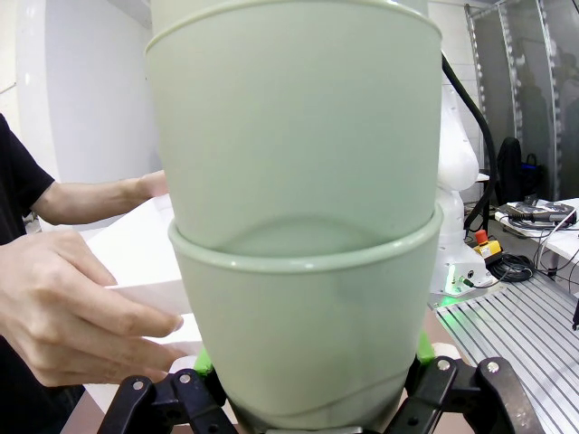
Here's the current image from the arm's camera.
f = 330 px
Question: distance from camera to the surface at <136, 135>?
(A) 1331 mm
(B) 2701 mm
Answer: (B)

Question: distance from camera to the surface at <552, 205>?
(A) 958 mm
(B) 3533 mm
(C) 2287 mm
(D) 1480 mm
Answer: (A)

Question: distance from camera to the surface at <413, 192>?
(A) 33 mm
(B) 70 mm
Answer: (B)

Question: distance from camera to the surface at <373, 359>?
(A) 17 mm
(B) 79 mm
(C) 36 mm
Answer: (B)

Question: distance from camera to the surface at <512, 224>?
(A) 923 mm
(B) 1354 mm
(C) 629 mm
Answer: (A)

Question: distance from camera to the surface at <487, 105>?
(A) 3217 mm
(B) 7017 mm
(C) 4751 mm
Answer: (A)

